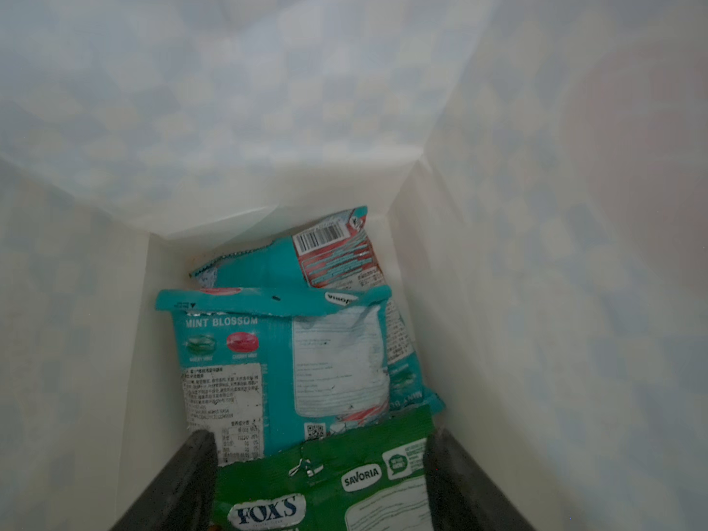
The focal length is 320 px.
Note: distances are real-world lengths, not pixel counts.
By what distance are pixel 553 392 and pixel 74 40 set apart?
172 mm

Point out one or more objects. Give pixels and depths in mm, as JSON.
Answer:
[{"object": "teal mint packet", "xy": [285, 367], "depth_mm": 178}]

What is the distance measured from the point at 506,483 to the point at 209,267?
0.669ft

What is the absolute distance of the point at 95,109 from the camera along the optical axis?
0.081 metres

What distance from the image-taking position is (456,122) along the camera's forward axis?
130 mm

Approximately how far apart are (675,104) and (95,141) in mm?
143

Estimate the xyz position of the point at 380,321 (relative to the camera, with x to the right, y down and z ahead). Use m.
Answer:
(0.016, 0.033, 0.203)

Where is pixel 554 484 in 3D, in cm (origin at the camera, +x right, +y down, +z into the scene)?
(7.8, 8.1, 13.7)

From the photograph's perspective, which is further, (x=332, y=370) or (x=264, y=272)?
(x=264, y=272)

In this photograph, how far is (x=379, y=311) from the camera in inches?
8.03

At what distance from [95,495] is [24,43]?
0.159m

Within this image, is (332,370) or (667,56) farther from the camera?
(332,370)

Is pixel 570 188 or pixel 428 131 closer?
pixel 570 188

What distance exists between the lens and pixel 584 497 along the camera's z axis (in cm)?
12.4

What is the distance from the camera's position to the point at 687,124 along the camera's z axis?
70 millimetres

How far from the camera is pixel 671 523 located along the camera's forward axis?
98mm

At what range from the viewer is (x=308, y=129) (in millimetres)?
120

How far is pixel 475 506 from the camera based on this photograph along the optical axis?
0.069m
